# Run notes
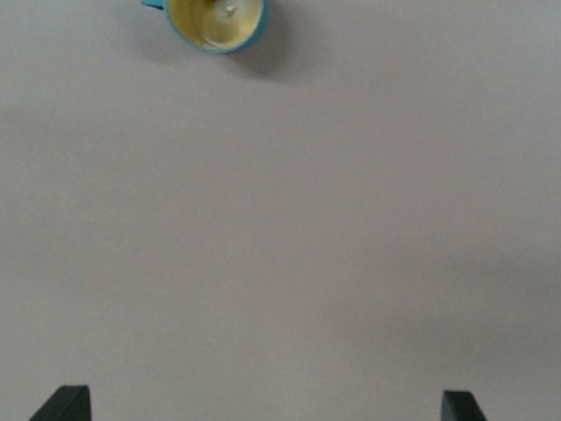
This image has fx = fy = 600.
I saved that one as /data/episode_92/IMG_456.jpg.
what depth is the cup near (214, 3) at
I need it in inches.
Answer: Around 22.8 inches.
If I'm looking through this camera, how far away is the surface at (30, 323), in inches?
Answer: 26.7 inches, roughly.
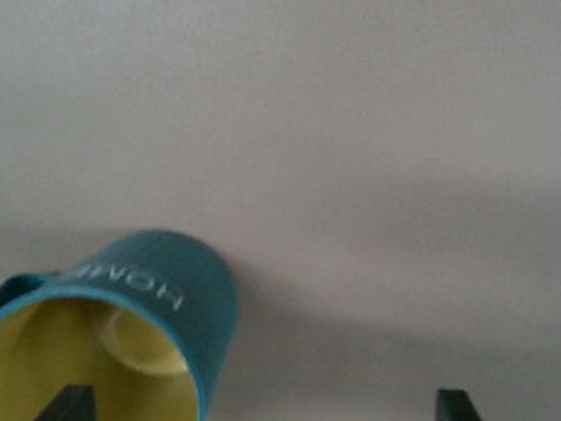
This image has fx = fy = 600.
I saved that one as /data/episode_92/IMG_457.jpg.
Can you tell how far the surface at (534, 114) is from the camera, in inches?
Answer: Depth: 10.2 inches.
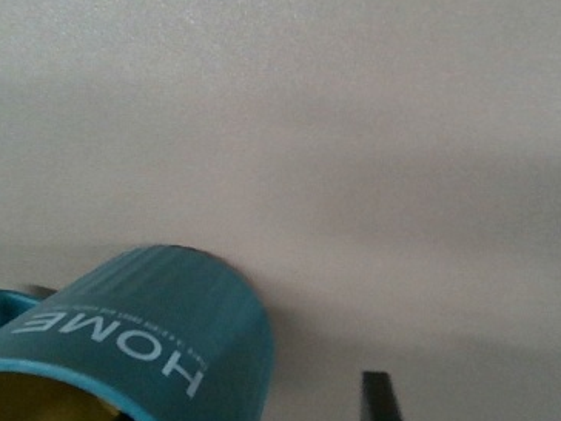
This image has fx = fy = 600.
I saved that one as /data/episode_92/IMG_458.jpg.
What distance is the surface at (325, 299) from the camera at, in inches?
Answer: Somewhere near 7.9 inches.
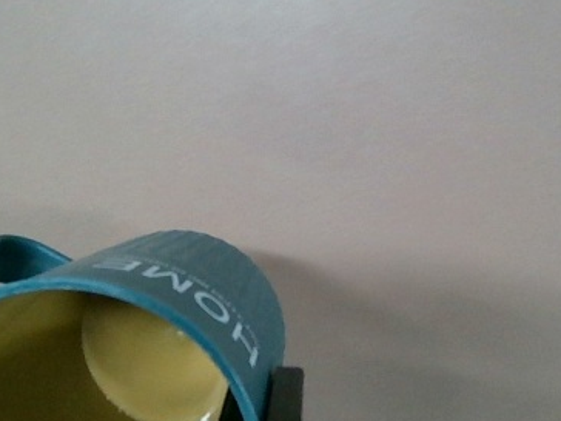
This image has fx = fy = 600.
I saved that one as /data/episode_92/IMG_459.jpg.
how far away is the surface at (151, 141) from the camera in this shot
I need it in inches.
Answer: Roughly 11.4 inches.
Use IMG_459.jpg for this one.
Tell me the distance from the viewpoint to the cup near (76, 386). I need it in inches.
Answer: It's about 7.9 inches away.
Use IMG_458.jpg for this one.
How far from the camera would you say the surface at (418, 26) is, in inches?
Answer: I'd estimate 7.1 inches.
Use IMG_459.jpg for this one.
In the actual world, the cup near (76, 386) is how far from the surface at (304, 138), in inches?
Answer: Roughly 5.7 inches in a straight line.
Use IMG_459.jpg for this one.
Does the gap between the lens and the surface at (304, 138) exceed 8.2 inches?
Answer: Yes
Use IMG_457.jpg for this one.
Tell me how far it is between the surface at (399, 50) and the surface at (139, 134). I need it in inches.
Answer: About 4.9 inches.
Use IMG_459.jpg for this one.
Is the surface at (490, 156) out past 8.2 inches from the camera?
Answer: Yes
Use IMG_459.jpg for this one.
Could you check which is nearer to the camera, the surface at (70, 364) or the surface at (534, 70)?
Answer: The surface at (70, 364) sits closer.
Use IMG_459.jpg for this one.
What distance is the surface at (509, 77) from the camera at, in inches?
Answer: Maybe 10.4 inches.
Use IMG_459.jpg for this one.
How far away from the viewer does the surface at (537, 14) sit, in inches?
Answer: 10.2 inches, roughly.
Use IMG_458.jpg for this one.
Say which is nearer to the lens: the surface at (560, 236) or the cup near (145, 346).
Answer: The cup near (145, 346).
